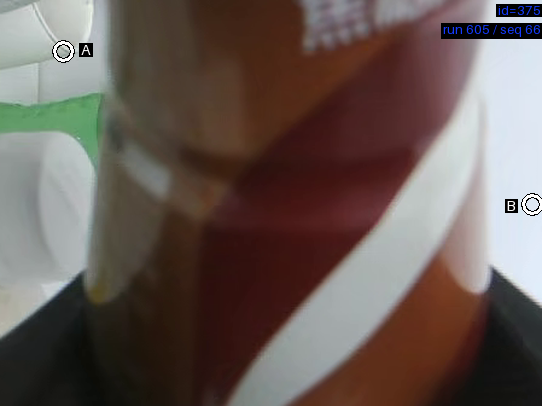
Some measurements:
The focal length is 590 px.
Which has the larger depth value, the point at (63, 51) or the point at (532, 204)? The point at (532, 204)
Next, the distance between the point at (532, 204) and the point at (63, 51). 390 millimeters
